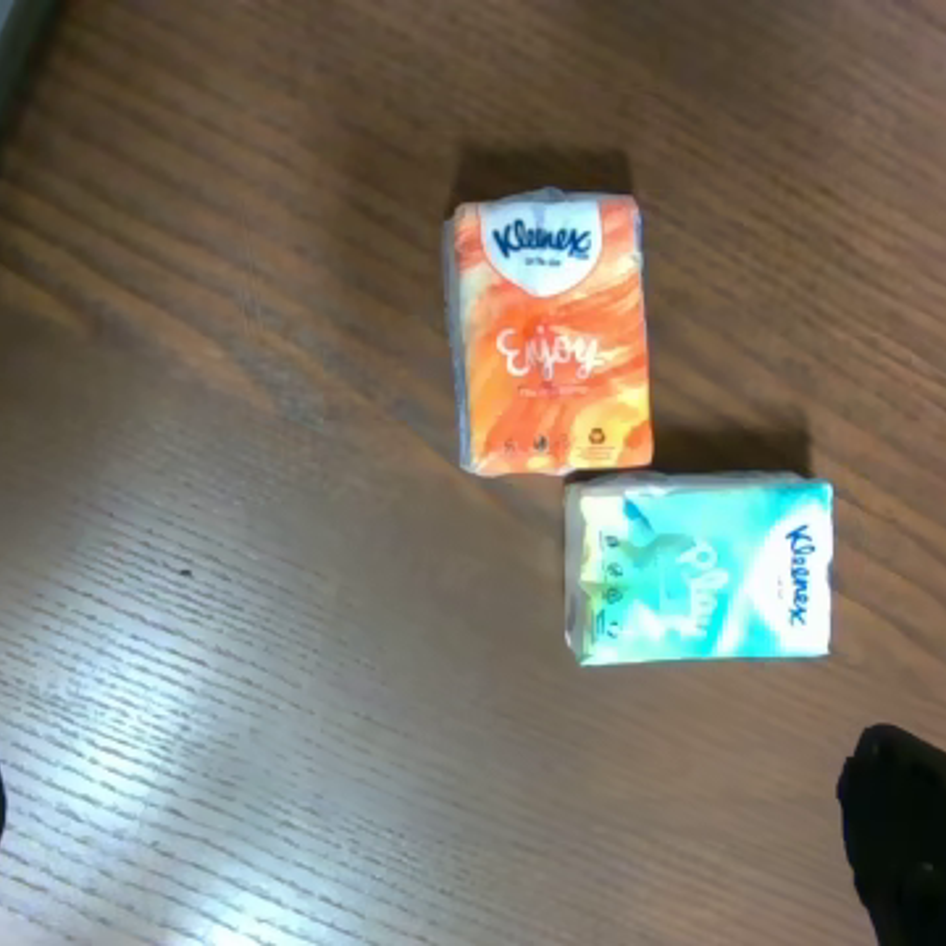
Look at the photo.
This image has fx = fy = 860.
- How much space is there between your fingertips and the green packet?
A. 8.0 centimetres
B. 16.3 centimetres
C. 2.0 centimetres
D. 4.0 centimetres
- B.
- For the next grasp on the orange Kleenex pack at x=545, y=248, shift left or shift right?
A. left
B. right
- B.
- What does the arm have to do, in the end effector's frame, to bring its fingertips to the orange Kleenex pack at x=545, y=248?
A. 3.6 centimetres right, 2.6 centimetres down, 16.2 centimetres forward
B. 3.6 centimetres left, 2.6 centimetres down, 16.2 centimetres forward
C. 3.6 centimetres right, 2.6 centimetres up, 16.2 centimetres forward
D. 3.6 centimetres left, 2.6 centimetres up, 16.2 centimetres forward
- C.
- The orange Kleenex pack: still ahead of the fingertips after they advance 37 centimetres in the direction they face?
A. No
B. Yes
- A.
